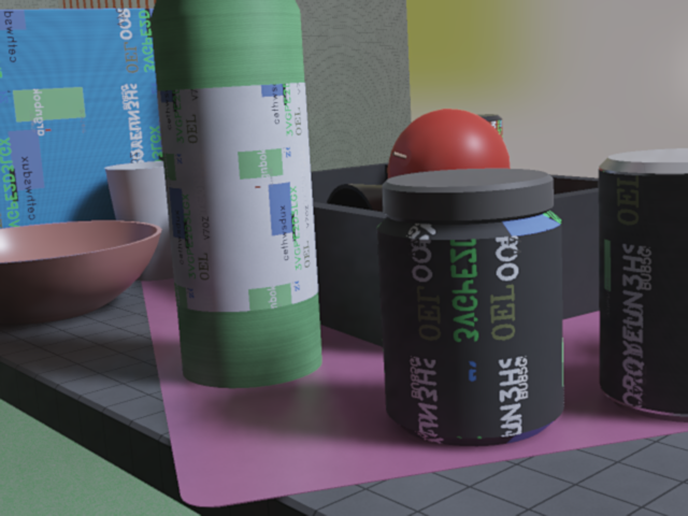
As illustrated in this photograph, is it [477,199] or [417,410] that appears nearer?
[477,199]

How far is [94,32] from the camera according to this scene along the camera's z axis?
76.5 centimetres

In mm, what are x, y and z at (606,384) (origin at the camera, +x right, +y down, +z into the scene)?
(118, 57, 417)

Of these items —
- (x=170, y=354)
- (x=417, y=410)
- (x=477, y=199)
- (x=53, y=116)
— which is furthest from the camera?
(x=53, y=116)

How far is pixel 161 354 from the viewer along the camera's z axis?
1.775 ft

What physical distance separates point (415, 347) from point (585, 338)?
0.599 ft

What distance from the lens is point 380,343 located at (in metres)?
0.53

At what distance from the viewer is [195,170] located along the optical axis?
0.46 m

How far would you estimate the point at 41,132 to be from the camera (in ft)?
2.47

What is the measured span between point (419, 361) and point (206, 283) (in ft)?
0.44

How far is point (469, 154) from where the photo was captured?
59.3 centimetres

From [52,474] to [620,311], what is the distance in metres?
2.34

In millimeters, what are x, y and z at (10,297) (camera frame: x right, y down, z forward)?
(-213, 25, 594)

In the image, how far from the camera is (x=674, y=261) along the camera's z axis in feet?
1.24

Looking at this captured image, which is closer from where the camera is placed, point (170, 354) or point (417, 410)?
point (417, 410)

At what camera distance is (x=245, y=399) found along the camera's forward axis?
454 millimetres

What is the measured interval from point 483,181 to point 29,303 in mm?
350

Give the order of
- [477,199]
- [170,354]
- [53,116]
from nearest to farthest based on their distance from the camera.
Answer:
[477,199], [170,354], [53,116]

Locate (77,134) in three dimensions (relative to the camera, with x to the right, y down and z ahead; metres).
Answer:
(-0.220, -0.102, 0.769)

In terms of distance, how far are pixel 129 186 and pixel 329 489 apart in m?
0.44

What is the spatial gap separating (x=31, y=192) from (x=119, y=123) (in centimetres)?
9.4

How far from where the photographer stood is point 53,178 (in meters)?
0.76
